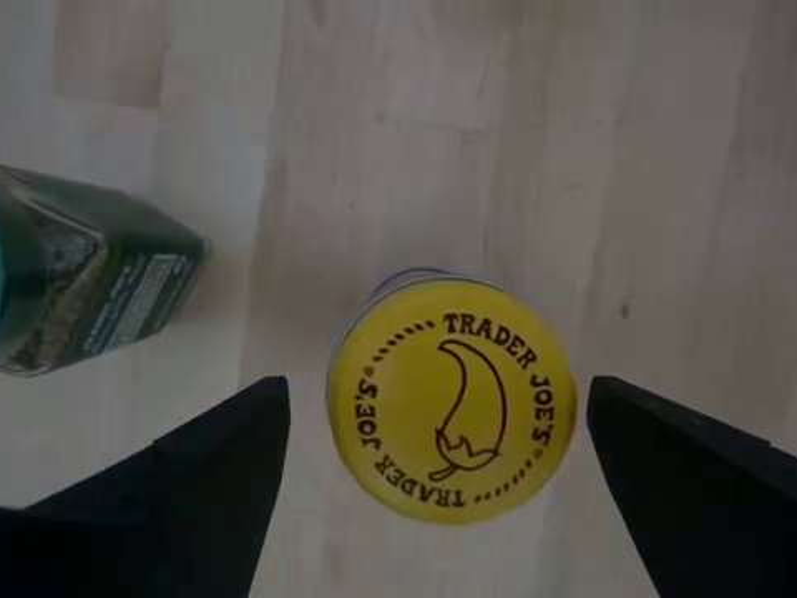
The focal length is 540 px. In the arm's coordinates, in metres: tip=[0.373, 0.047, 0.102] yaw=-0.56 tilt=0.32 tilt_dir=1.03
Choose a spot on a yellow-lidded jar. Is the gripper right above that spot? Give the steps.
Yellow-lidded jar: pixel (454, 399)
Going straight down, the gripper lands at: (440, 390)
Gap right in the picture ≈ 0.002 m
Gap up in the picture ≈ 0.000 m
Picture right, in the arm's axes = (cos(yaw), sin(yaw)) = (cos(-0.56), sin(-0.56)) = (0.847, -0.531)
Picture up, in the arm's axes = (-sin(yaw), cos(yaw)) = (0.531, 0.847)
Move = gap right · picture right + gap up · picture up = 0.002 · (0.847, -0.531) + 0.000 · (0.531, 0.847) = (0.002, -0.001) m
Target = tip + move = (0.373, 0.047) + (0.002, -0.001) = (0.375, 0.046) m
Length of the move = √(0.002² + (-0.001)²) = 0.002 m
Lined up (within 0.02 m)? 0.002 < 0.02, so yes
